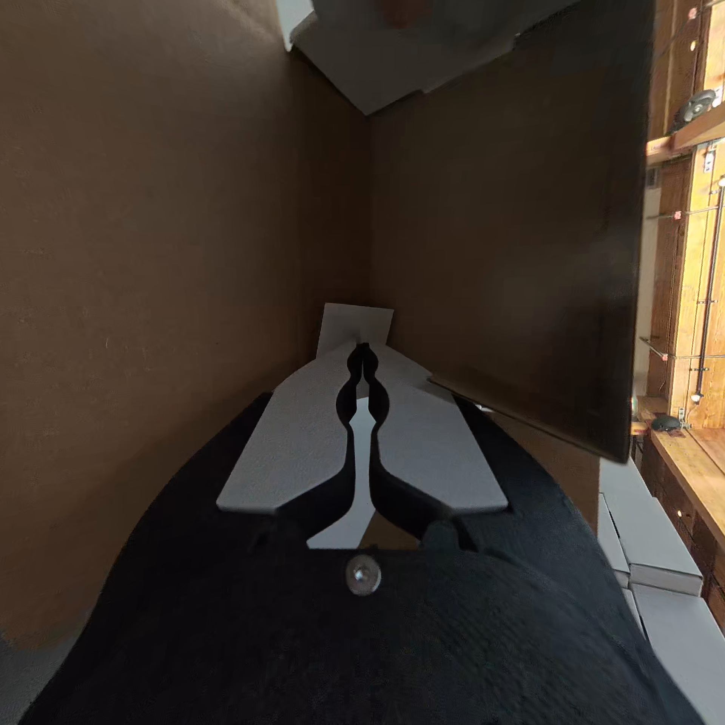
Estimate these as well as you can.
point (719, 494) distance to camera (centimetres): 425.4
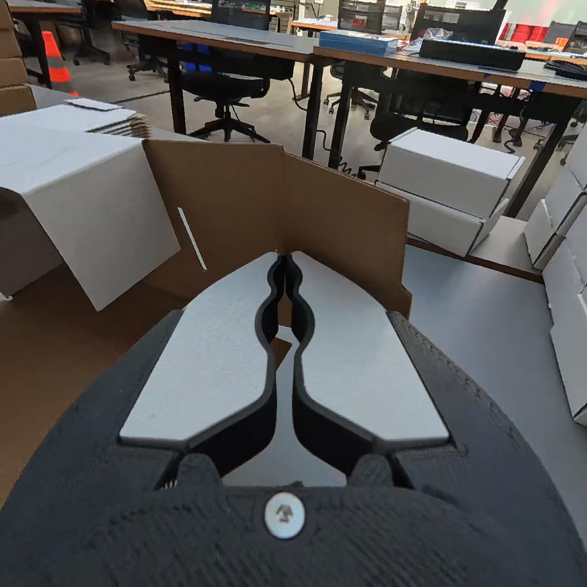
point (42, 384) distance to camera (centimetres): 20.2
